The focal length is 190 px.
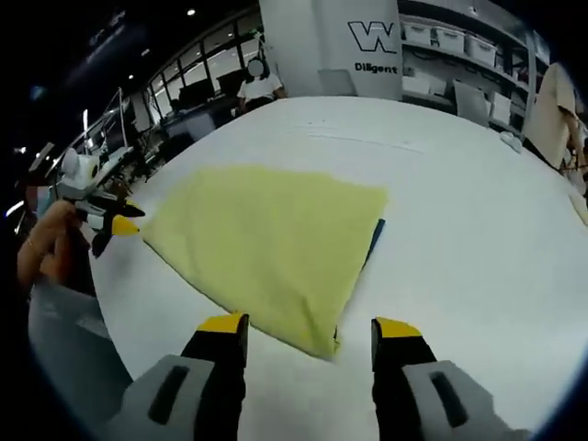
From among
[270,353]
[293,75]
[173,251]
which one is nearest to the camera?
[270,353]

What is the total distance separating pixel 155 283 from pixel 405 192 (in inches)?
14.86

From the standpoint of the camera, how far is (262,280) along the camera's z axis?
0.621ft

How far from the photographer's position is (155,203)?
0.349 m

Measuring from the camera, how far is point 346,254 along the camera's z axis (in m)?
0.192

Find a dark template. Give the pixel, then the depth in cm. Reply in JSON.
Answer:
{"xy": [375, 241], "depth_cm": 20.2}

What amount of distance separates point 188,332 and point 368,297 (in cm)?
18.6

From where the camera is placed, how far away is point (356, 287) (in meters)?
0.173

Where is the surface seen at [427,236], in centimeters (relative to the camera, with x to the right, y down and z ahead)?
(14.6, 0.7, 19.6)

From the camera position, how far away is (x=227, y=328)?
85 mm

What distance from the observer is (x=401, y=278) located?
16.9cm

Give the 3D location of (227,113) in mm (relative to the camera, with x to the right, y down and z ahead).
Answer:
(-861, -1309, 1760)

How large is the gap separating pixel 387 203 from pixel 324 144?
0.716 feet

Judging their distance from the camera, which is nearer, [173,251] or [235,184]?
[173,251]

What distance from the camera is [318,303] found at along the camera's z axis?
162mm

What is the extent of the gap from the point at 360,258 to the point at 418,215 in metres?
0.109

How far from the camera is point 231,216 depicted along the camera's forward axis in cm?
26.4

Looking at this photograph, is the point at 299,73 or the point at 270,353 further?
the point at 299,73
